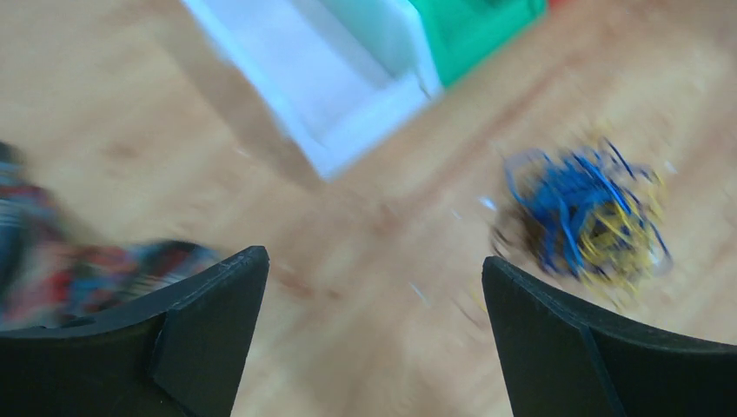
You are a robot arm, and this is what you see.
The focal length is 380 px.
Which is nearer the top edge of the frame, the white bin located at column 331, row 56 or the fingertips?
The white bin located at column 331, row 56.

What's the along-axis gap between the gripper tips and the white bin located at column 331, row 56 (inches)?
About 9.4 inches.

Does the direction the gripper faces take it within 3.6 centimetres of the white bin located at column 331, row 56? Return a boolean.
False

